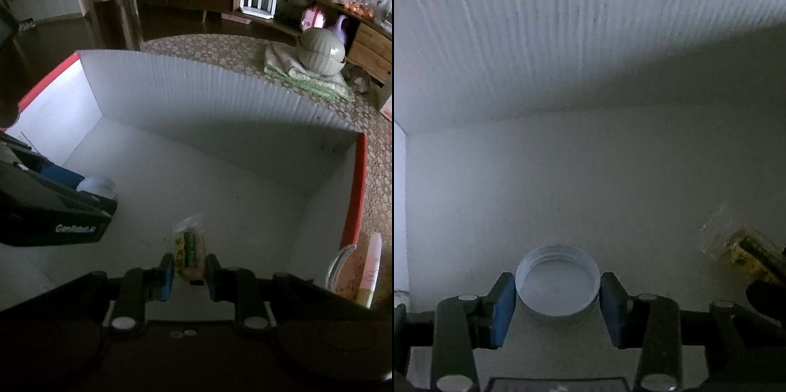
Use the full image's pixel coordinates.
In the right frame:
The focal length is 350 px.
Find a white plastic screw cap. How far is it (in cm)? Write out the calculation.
Location: (557, 288)
Endpoints: (551, 245), (566, 318)
Apparent size = √((566 - 551)² + (318 - 245)²) = 75 px
True size ≈ 3.5 cm
Depth = focal length × true size / apparent size = 350 × 3.5 / 75 = 16.3 cm
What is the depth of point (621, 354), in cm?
16.7
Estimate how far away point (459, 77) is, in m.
0.16
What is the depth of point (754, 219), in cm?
18.4
